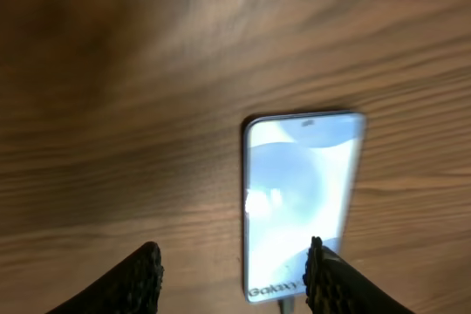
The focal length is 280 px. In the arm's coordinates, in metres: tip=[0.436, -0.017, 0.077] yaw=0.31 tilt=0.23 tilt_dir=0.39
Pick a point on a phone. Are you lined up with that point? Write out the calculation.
Phone: pixel (301, 146)
Going straight down, the gripper lands at: (205, 155)
Gap right in the picture ≈ 0.058 m
Gap up in the picture ≈ 0.004 m
Picture right, in the arm's axes = (cos(yaw), sin(yaw)) = (cos(0.31), sin(0.31)) = (0.952, 0.305)
Picture up, in the arm's axes = (-sin(yaw), cos(yaw)) = (-0.305, 0.952)
Move = gap right · picture right + gap up · picture up = 0.058 · (0.952, 0.305) + 0.004 · (-0.305, 0.952) = (0.054, 0.021) m
New position = tip + move = (0.436, -0.017) + (0.054, 0.021) = (0.490, 0.004) m
Length of the move = √(0.054² + 0.021²) = 0.058 m
Lined up (within 0.02 m)? 0.058 ≥ 0.02, so no
